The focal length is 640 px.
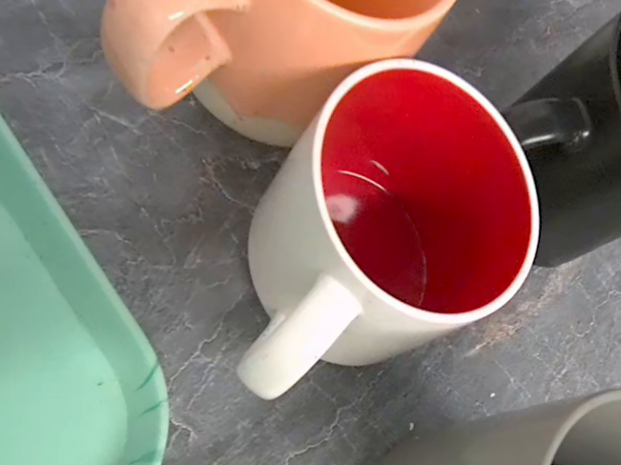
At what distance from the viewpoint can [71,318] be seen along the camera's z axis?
232mm

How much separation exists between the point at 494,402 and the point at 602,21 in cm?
24.7

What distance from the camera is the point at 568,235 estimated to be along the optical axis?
28.5 cm

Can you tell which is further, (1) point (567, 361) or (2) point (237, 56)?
(1) point (567, 361)

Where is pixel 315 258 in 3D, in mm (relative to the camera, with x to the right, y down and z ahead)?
(3, 9, 199)

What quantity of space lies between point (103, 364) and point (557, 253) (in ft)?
0.674

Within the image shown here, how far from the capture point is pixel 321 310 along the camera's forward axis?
192mm

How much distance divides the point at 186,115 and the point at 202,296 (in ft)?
0.225

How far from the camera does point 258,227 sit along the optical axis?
0.246 meters

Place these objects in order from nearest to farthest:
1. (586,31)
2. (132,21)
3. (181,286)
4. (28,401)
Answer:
(132,21) < (28,401) < (181,286) < (586,31)

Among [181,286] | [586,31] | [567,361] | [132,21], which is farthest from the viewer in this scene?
[586,31]

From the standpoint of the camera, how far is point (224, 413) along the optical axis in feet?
0.793

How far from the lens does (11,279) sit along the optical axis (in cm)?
23.1

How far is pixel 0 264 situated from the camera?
23.1 centimetres

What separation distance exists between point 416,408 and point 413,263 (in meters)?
0.060

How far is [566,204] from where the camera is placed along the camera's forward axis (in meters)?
0.268

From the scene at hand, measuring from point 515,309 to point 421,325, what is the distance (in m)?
0.128

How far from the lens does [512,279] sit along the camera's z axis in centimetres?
20.9

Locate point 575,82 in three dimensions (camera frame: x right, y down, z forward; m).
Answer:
(0.106, -0.055, 0.251)

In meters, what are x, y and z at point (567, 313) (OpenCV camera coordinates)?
(0.134, 0.039, 0.315)

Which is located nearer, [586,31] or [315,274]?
[315,274]

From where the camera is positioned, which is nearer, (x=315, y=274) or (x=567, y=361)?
(x=315, y=274)

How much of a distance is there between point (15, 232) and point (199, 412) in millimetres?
81
